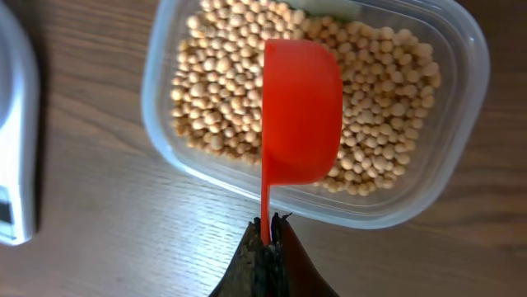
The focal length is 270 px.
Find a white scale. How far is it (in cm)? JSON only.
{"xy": [19, 77], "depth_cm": 20.8}
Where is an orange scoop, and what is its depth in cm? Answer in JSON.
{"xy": [302, 82], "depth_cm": 9.6}
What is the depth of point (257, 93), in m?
0.154
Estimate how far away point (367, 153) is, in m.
0.154
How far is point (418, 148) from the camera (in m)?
0.142
